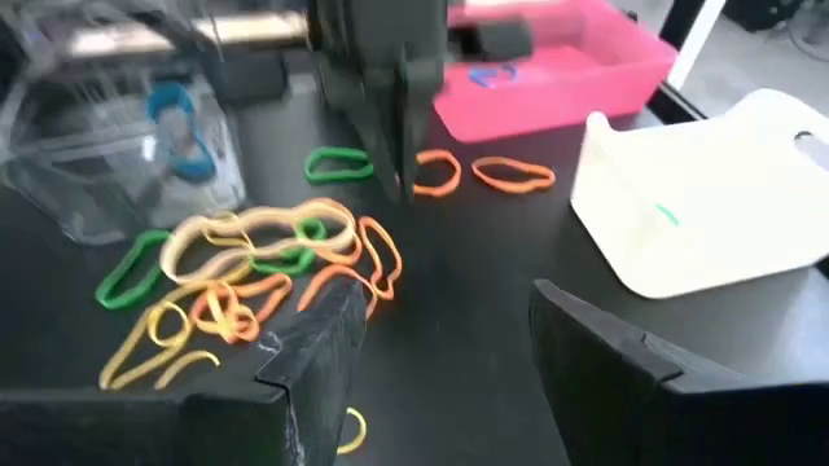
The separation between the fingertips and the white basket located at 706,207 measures 14 in.
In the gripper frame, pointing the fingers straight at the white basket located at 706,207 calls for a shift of 10 in to the right and 2 in down.
